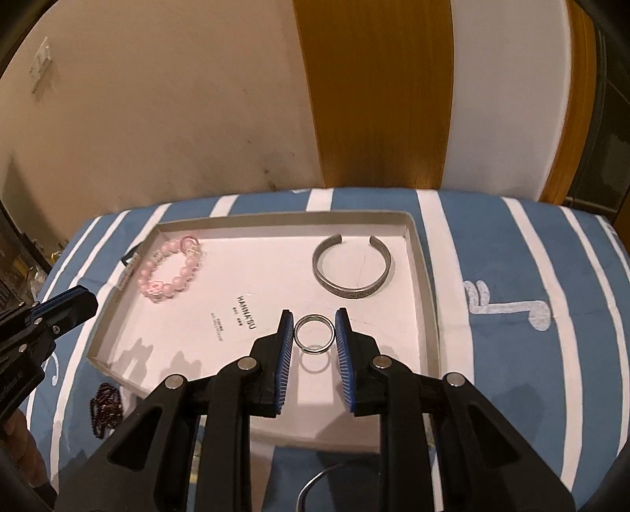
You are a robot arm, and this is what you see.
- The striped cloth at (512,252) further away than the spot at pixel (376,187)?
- No.
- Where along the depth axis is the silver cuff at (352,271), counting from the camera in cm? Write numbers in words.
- Twenty-one centimetres.
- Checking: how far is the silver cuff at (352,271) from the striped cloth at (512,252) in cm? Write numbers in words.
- Eighteen centimetres.
